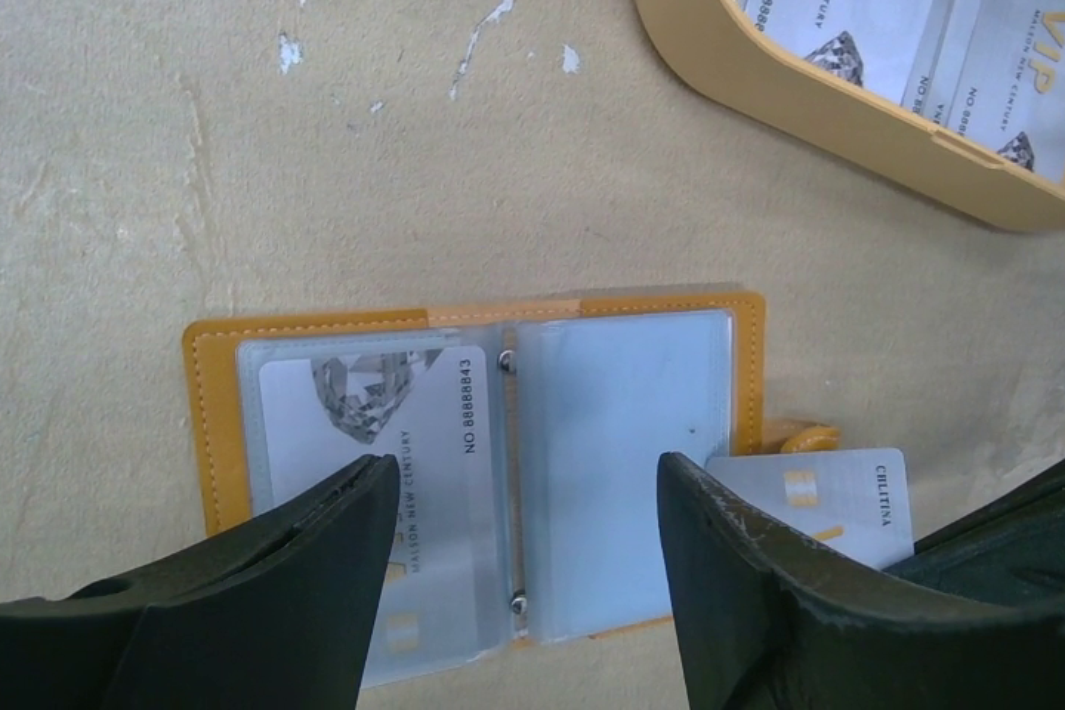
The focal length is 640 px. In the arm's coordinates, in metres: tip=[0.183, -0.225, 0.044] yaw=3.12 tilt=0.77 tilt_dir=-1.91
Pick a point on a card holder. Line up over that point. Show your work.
Card holder: at (528, 400)
Spot straight below the gripper: (504, 446)
Offset right in the image ≈ 0.007 m
Offset up in the image ≈ 0.012 m
Image right, in the arm's axes = (cos(yaw), sin(yaw)) = (cos(3.12), sin(3.12)) = (-1.000, 0.022)
Image up, in the arm's axes = (-sin(yaw), cos(yaw)) = (-0.022, -1.000)
Move = offset right × image right + offset up × image up = 0.007 × (-1.000, 0.022) + 0.012 × (-0.022, -1.000) = (-0.007, -0.012) m
Target = tip + move = (0.183, -0.225) + (-0.007, -0.012) = (0.176, -0.237) m
Distance to move = √((-0.007)² + (-0.012)²) = 0.014 m
Lined up already (within 0.02 m)? 0.014 < 0.02, so yes
